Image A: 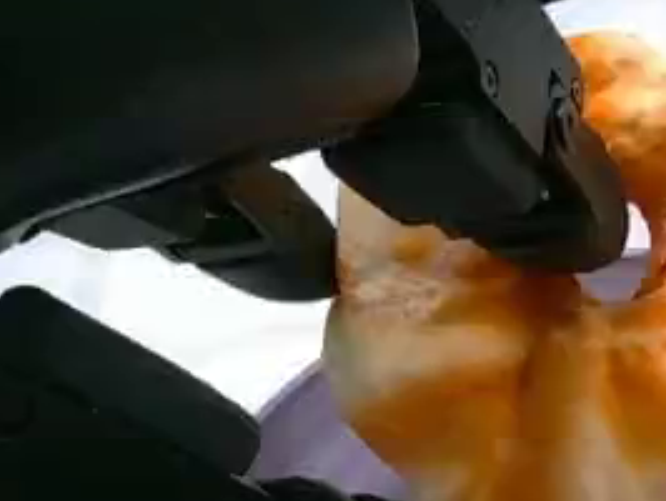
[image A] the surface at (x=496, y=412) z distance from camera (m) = 0.156
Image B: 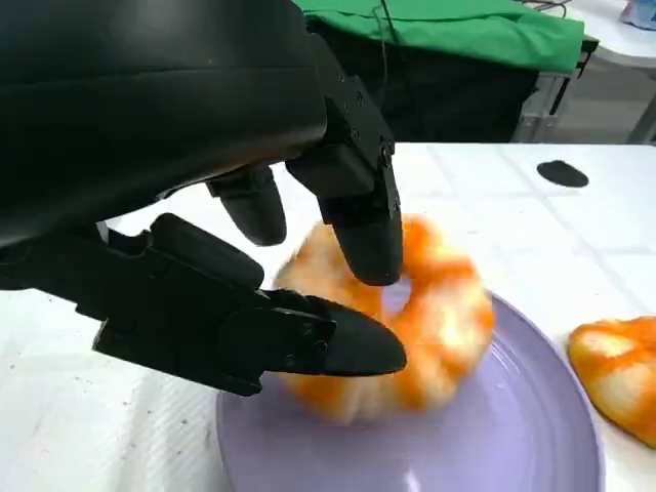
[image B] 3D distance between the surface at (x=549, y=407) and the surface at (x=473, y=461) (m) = 0.056
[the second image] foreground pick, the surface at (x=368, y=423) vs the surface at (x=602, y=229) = surface at (x=368, y=423)
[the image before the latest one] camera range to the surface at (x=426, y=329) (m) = 0.156
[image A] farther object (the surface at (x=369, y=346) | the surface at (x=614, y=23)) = surface at (x=614, y=23)
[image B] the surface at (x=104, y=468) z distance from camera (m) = 0.199
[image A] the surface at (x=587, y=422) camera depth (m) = 0.150
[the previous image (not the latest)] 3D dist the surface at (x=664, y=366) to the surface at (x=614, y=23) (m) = 0.324
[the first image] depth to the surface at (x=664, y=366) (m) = 0.143
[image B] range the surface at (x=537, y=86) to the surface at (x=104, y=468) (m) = 0.787
